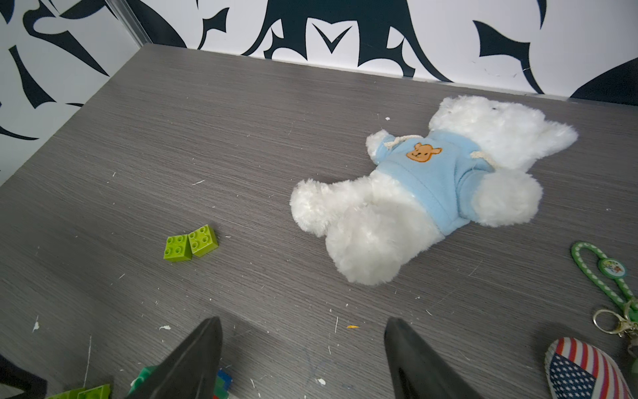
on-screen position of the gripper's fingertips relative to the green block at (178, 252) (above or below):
below
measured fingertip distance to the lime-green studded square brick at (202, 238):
10.8in
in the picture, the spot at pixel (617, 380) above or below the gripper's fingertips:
below
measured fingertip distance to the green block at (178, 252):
11.5in
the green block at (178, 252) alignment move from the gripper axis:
7.4in to the left, 4.6in down
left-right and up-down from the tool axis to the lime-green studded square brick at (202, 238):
6.1in to the left, 4.0in down
